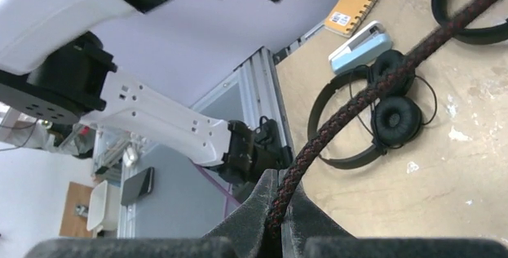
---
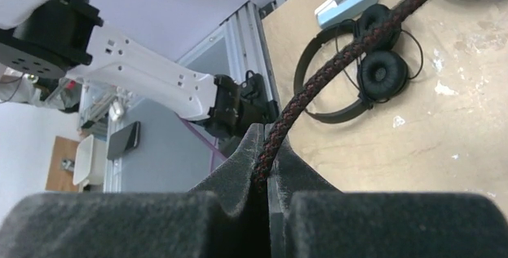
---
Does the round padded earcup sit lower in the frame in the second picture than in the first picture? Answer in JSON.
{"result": "no"}
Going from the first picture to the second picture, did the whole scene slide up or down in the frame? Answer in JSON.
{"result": "up"}
